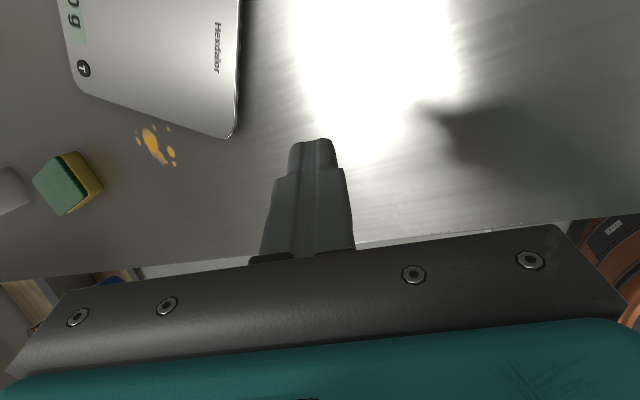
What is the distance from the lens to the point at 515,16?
0.208 m

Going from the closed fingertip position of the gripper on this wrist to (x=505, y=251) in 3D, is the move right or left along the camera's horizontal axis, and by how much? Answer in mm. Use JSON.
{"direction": "right", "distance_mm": 38}

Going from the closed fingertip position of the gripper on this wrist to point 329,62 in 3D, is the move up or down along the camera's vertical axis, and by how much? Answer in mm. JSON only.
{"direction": "up", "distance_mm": 96}

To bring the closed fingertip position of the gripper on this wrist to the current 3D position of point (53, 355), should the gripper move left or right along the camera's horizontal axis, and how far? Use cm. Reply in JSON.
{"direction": "left", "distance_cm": 4.9}

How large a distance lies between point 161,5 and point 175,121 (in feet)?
0.344

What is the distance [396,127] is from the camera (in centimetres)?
26.7

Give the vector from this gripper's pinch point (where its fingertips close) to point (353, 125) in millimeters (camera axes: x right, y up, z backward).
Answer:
(32, 47, -128)

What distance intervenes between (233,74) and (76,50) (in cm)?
20.2

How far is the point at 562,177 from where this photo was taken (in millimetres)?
237

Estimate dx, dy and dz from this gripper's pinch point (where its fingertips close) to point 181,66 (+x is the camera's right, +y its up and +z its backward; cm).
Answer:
(-13.0, 10.8, -14.8)

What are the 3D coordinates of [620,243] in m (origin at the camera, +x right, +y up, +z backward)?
(0.752, -0.109, -0.782)

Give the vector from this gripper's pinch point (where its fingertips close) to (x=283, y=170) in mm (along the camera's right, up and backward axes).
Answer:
(-36, 11, -176)

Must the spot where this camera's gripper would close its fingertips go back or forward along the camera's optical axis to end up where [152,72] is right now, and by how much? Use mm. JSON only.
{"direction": "forward", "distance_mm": 164}

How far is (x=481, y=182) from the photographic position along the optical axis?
0.260 metres

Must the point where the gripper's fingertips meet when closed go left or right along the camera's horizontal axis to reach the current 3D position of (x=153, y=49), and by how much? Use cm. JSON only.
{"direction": "left", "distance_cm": 15.9}

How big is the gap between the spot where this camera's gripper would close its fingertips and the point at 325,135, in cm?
14.8

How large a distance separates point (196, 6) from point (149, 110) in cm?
12.5

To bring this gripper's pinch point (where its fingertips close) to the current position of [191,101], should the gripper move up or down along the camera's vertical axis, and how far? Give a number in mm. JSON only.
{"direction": "up", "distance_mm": 78}

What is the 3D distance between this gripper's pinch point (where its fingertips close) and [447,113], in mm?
149

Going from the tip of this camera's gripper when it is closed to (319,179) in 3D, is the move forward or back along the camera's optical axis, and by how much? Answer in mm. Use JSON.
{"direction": "back", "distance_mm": 36}
